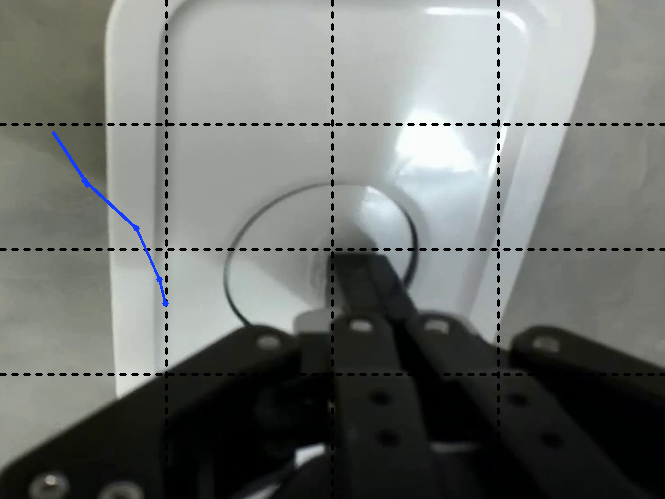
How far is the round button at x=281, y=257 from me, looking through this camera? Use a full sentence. Judging by eye, the round button at x=281, y=257 is 0.180 metres from the camera.
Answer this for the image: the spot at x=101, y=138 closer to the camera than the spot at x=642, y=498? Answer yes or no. no
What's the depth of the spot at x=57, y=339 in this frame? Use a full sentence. The estimated depth of the spot at x=57, y=339 from the camera is 0.358 metres.
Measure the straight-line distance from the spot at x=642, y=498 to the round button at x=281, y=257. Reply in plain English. Straight-line distance, the spot at x=642, y=498 to the round button at x=281, y=257: 0.112 metres.
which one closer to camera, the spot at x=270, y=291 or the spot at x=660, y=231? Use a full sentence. Of the spot at x=270, y=291 and the spot at x=660, y=231, nearest the camera position is the spot at x=270, y=291.
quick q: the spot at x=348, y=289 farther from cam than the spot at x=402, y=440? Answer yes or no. yes
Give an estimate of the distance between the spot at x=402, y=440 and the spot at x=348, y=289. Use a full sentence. In the real scene, the spot at x=402, y=440 and the spot at x=348, y=289 are separated by 0.058 metres, point to point.
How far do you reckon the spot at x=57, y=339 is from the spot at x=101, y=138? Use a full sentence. Taking depth into account, the spot at x=57, y=339 and the spot at x=101, y=138 are 0.127 metres apart.
